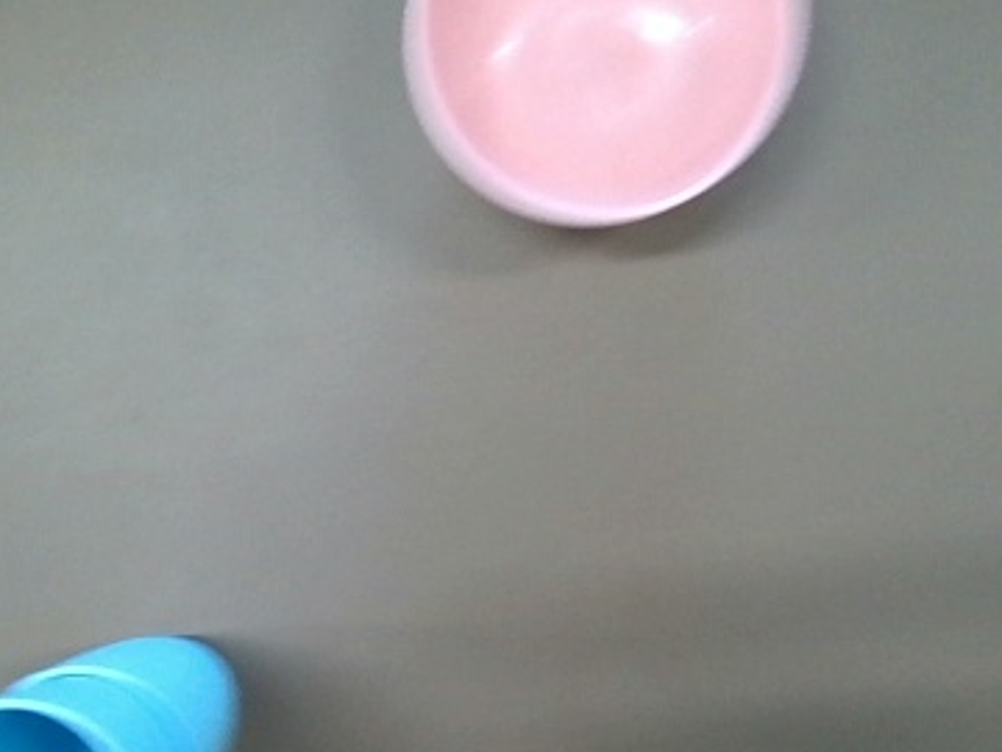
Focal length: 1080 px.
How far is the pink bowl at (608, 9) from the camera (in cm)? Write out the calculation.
Actual span ≈ 14.1 cm
Edge pixels: (404, 30), (805, 30)
Span in pixels = 805 − 404 = 401 px
Depth = focal length × actual span / span in pixels = 1080 × 14.1 / 401 = 38.0 cm
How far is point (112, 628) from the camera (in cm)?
47.4
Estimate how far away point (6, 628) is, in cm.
47.9
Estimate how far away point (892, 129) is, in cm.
42.5
